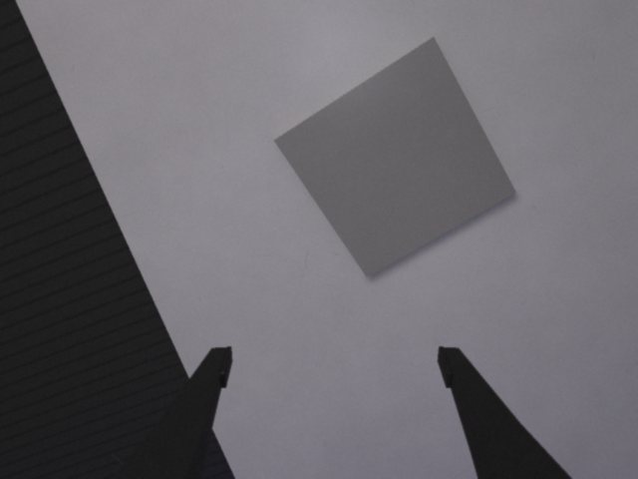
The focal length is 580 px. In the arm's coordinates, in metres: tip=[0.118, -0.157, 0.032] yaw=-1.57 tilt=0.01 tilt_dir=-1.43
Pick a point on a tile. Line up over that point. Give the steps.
Tile: at (397, 159)
Where the gripper would land: (326, 222)
Error right in the picture ≈ 0.035 m
Error up in the picture ≈ 0.033 m
Picture right, in the arm's axes = (cos(yaw), sin(yaw)) = (cos(-1.57), sin(-1.57)) = (0.001, -1.000)
Picture up, in the arm's axes = (-sin(yaw), cos(yaw)) = (1.000, 0.001)
Move = error right × picture right + error up × picture up = 0.035 × (0.001, -1.000) + 0.033 × (1.000, 0.001) = (0.033, -0.035) m
Target = tip + move = (0.118, -0.157) + (0.033, -0.035) = (0.151, -0.192) m
Distance to move = √(0.033² + (-0.035)²) = 0.048 m
Lined up before moving (within 0.02 m)? 0.048 ≥ 0.02, so no
